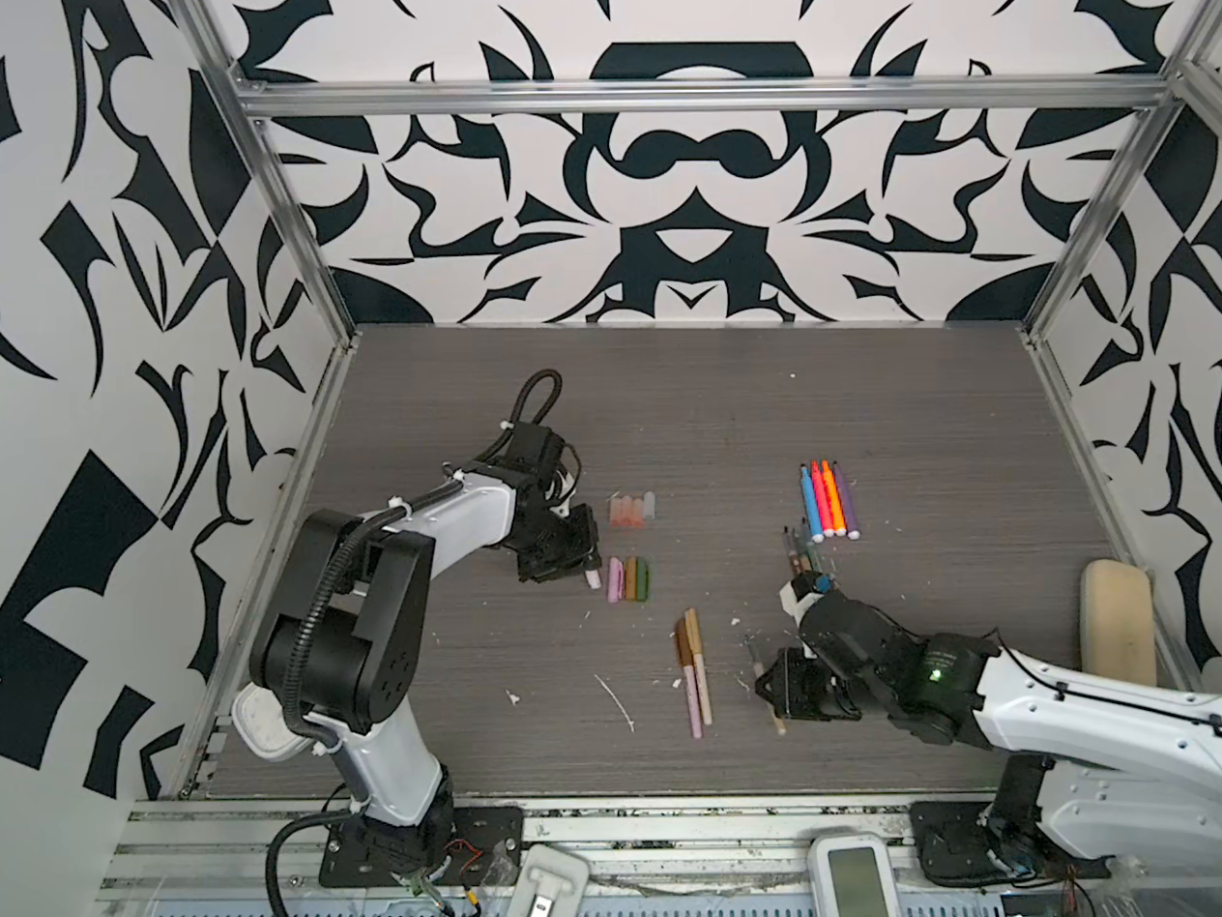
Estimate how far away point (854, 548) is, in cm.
97.7
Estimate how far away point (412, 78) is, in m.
0.950
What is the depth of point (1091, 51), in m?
0.928
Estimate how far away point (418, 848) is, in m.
0.648
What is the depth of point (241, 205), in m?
0.991
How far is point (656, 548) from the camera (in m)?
0.975
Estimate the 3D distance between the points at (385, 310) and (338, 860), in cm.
81.4
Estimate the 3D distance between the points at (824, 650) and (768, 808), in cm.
26.0
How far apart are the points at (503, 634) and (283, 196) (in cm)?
68.9
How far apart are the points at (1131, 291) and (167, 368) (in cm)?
125.8
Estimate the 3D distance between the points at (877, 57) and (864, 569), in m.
0.658
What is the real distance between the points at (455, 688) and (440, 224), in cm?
67.1
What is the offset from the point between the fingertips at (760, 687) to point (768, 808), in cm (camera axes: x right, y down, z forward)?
0.4, 11.7, -3.1
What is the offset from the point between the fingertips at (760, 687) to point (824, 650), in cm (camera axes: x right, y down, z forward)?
3.3, -9.9, -17.2
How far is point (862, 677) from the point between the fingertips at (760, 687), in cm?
21.3
